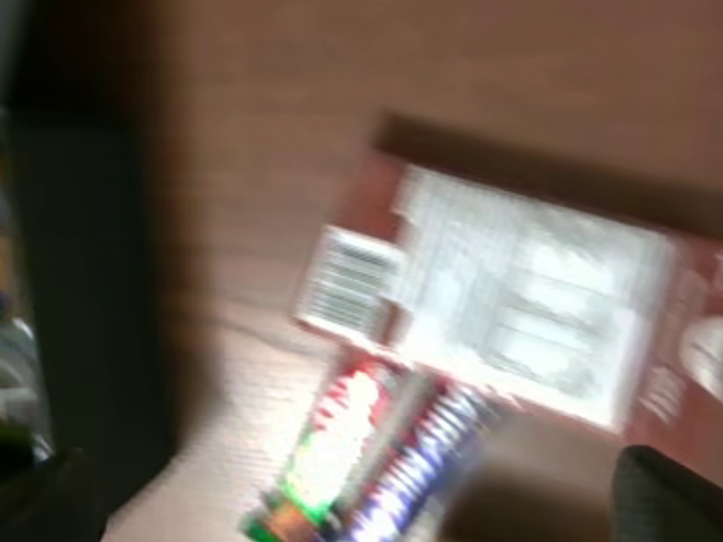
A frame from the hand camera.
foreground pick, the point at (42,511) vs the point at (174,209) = the point at (42,511)
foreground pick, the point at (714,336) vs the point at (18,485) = the point at (18,485)
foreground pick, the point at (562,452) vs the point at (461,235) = the point at (461,235)
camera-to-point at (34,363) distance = 10 inches
